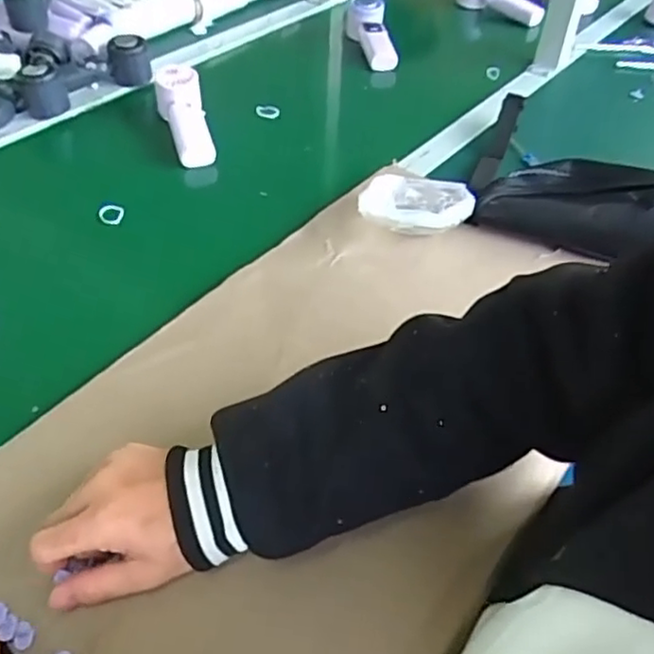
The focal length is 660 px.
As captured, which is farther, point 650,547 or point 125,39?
point 125,39

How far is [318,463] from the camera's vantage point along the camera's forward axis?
39.9 centimetres

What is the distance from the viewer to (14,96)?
2.756 feet

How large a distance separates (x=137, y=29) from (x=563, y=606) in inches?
39.93

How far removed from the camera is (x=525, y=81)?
3.253 feet

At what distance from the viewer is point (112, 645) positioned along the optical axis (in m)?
0.39

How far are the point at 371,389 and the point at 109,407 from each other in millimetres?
210

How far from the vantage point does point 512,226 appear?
2.262 feet

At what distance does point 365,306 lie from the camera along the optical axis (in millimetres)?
630

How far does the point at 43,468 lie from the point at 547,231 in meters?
0.52

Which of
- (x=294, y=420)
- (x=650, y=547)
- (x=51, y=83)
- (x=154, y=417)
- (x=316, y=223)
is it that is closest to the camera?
(x=650, y=547)

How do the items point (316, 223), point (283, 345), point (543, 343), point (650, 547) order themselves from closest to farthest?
point (650, 547), point (543, 343), point (283, 345), point (316, 223)

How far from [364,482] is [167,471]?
0.13m

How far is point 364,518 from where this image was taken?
1.389 ft

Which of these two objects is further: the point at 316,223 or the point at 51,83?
the point at 51,83

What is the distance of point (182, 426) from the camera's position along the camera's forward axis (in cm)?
50.7

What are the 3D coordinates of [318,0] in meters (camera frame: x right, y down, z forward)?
(-0.016, -0.585, 1.179)

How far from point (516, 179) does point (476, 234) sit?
3.05 inches

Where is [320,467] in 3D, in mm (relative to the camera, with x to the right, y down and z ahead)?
(-4, 85, 400)

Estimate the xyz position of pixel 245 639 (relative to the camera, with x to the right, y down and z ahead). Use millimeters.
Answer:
(-50, 192, 404)

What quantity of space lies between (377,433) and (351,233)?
32.1 centimetres

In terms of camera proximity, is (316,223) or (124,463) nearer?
(124,463)

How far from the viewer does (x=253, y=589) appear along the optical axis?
41.9cm
